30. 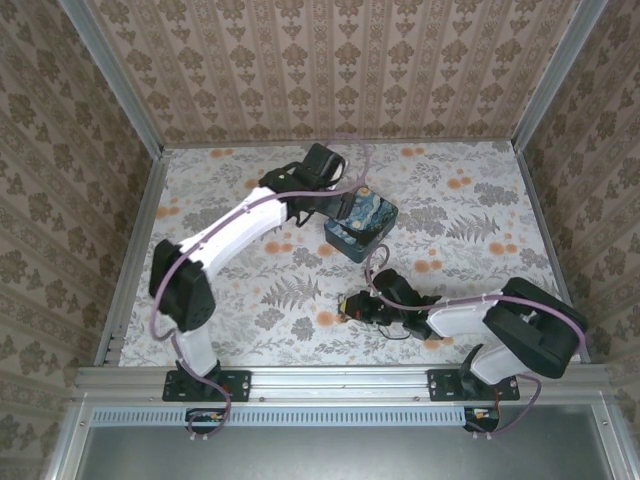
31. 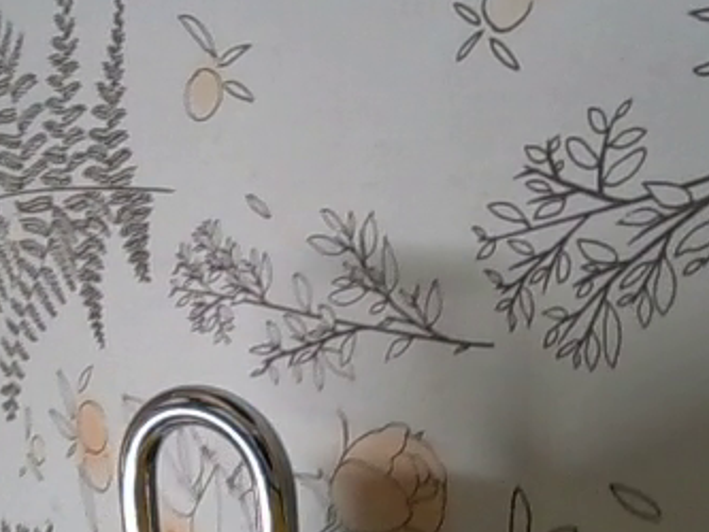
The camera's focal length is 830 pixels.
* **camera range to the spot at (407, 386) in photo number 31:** 4.0 inches.
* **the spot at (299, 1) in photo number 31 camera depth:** 4.5 inches.
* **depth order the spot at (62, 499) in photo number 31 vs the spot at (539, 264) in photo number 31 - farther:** The spot at (62, 499) in photo number 31.
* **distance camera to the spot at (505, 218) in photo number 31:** 3.6 inches.
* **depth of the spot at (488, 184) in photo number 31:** 3.7 inches.
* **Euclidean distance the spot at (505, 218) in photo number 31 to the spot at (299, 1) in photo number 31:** 1.7 inches.
